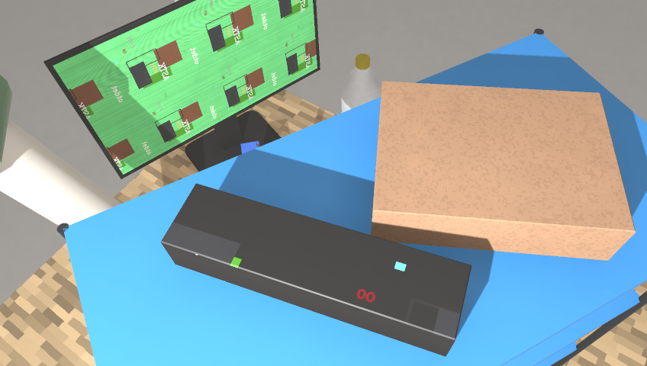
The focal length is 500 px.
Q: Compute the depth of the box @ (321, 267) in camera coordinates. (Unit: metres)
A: 0.32 meters.
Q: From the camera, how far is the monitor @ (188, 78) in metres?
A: 1.03 meters.
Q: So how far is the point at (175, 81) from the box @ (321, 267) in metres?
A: 0.80 meters.
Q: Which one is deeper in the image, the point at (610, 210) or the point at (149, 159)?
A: The point at (149, 159).
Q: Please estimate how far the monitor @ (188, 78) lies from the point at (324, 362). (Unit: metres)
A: 0.83 meters.
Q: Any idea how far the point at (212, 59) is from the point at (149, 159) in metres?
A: 0.27 meters.
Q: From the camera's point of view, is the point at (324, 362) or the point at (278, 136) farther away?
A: The point at (278, 136).
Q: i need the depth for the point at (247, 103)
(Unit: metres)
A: 1.19 meters.
